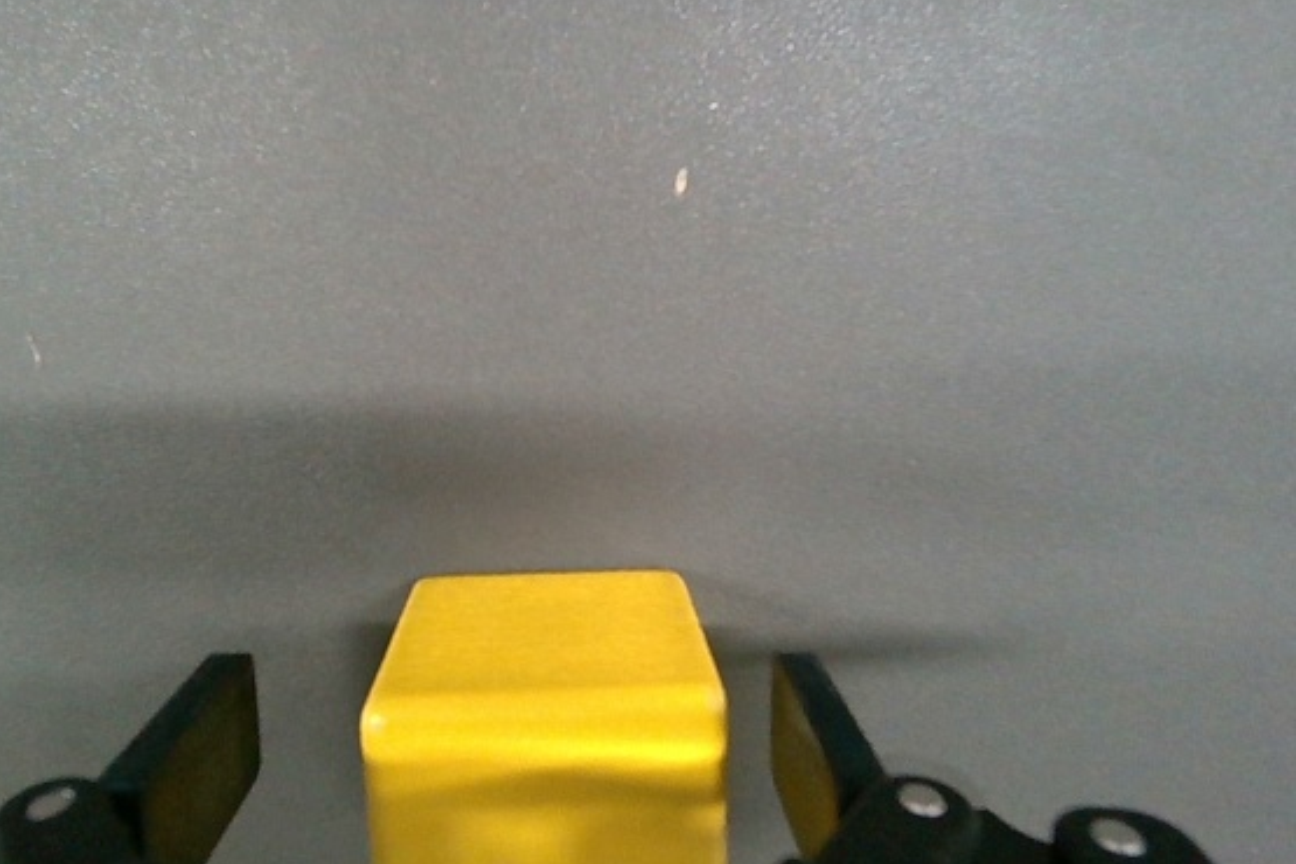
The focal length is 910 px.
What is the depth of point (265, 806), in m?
0.170
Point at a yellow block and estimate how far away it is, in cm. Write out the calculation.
Pixel: (545, 708)
Edge pixels: (363, 747), (725, 747)
Apparent span = 725 - 363 = 362 px
True span ~ 4.7 cm
Depth = focal length * true span / apparent span = 910 * 4.7 / 362 = 11.8 cm
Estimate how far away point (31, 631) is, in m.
0.166
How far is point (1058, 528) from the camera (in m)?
0.167
